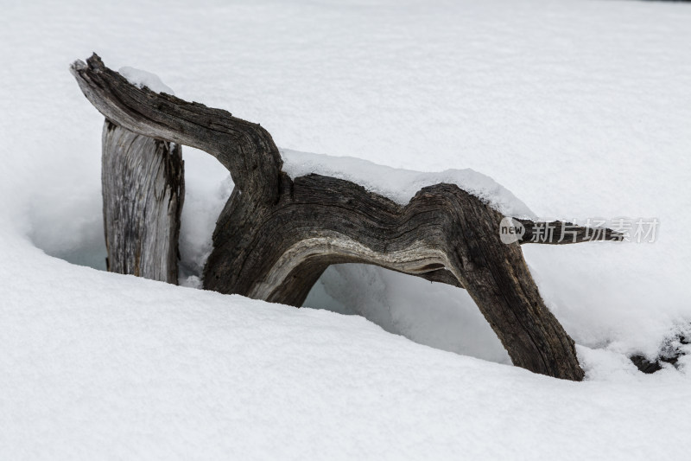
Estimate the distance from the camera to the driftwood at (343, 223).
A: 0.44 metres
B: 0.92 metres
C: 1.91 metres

C

